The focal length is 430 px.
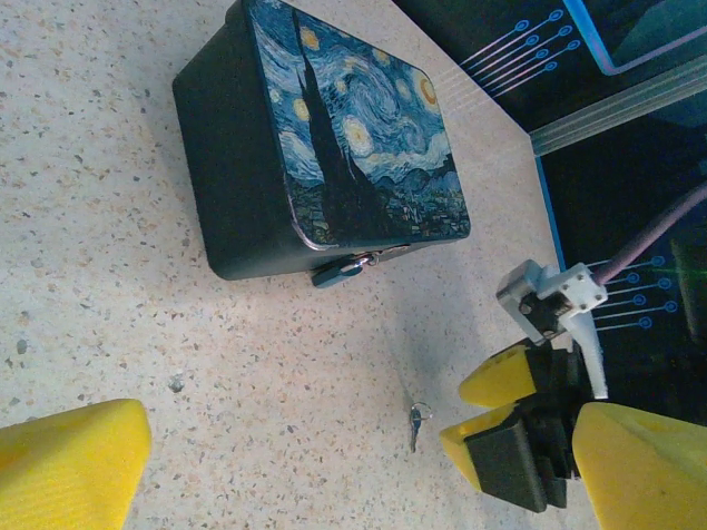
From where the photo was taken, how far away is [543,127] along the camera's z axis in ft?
2.67

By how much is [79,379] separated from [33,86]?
0.13 m

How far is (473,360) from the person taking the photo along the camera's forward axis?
422 mm

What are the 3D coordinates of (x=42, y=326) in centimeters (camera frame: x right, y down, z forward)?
(-12.4, 2.5, 17.1)

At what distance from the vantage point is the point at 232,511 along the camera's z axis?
20.8 centimetres

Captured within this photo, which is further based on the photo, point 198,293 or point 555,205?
point 555,205

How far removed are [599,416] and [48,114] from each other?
23.5 centimetres

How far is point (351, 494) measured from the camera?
265mm

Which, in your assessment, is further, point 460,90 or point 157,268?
point 460,90

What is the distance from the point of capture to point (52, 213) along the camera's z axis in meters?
0.18

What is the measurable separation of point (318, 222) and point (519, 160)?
1.983 feet

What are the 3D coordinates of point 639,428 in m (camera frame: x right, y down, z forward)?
(0.050, 0.029, 0.076)

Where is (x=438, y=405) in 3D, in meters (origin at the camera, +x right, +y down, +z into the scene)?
(0.070, 0.116, 0.357)

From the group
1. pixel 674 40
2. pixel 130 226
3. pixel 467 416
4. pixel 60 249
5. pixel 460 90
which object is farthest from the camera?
pixel 674 40

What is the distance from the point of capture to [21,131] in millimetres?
183

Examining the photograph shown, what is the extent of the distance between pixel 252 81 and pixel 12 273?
126 millimetres

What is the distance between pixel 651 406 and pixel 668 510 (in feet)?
0.67

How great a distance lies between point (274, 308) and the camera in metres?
0.26

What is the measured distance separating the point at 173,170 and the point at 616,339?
28.76 inches

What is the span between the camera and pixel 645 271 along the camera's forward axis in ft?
2.28

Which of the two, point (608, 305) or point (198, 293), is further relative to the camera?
point (608, 305)

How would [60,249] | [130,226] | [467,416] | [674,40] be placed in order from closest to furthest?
[60,249]
[130,226]
[467,416]
[674,40]

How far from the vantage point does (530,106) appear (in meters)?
0.76
